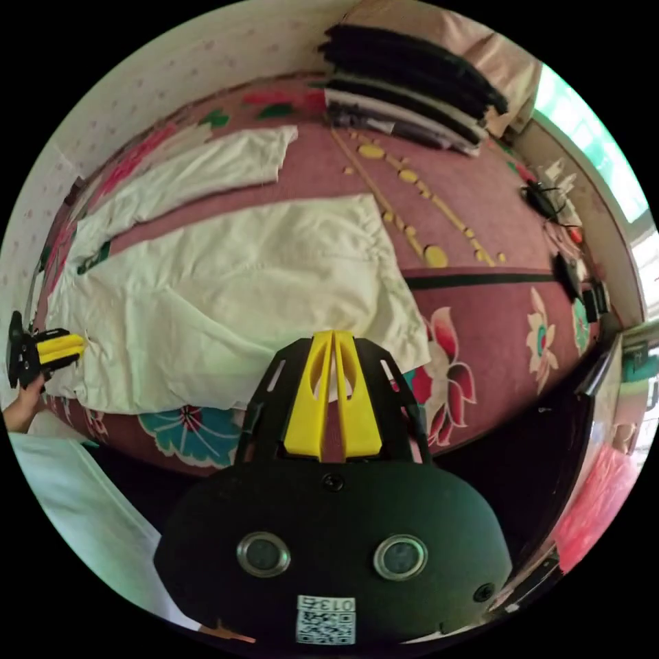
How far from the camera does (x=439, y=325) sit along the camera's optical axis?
256 mm

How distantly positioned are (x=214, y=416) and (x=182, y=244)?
0.290 m

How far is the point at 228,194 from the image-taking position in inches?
11.53

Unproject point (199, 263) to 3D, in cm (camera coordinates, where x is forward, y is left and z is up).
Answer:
(24.6, 20.3, 10.9)

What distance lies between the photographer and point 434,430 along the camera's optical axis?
0.778 feet

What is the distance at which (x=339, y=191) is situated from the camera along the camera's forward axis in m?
0.296

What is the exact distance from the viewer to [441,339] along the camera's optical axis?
253 mm

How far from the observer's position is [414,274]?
0.876ft

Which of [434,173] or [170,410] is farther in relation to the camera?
[434,173]

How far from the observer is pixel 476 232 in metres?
0.288

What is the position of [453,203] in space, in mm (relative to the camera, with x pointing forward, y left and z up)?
(300, -255, 273)

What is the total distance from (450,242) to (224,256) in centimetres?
37.3

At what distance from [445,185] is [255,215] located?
41.1 centimetres

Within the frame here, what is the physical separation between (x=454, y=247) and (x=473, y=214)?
0.139 m

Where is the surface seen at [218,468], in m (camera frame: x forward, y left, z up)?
(0.221, 0.170, -0.201)

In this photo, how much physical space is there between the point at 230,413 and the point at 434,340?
0.999 ft

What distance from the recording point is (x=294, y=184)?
29.8 cm

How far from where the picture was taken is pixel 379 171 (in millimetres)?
312

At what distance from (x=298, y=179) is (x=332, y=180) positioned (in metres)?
0.065
